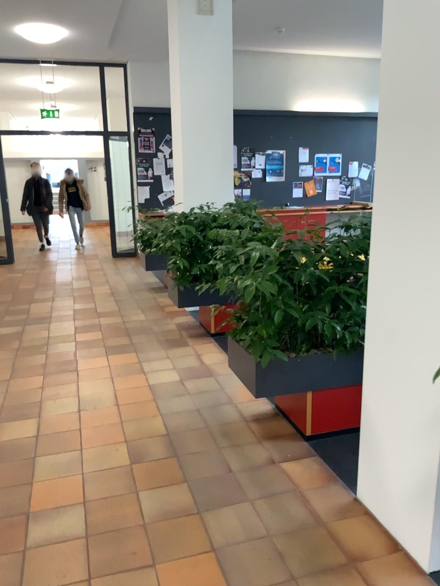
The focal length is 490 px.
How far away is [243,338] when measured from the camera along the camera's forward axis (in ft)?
8.84

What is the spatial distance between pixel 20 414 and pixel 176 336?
5.66 ft

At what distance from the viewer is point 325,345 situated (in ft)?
9.25

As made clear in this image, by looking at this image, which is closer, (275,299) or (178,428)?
(275,299)

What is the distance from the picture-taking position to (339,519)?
218 centimetres

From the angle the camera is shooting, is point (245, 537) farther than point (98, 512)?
No

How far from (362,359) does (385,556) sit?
0.82 metres

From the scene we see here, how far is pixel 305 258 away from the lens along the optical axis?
2701 millimetres

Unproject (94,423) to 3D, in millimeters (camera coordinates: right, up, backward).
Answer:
(-783, -858, -3059)

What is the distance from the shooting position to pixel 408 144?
5.83 feet

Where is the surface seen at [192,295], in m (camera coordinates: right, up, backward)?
(-0.26, -0.08, -4.74)

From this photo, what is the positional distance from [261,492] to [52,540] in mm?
962

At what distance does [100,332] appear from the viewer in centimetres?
475

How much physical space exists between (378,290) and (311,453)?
116cm

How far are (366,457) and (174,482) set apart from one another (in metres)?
0.95

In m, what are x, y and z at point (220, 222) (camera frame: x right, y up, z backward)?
(0.01, 0.41, -3.11)

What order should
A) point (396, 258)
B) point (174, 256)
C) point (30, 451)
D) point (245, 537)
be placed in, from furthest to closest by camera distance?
1. point (174, 256)
2. point (30, 451)
3. point (245, 537)
4. point (396, 258)

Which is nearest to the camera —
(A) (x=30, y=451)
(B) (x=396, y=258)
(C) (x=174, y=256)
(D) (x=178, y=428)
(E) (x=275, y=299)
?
(B) (x=396, y=258)

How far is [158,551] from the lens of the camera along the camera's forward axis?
2.02m

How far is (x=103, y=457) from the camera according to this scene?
8.81ft

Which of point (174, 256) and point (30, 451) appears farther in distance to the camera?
point (174, 256)

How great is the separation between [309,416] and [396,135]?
1.72m

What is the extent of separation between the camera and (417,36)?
5.58 feet
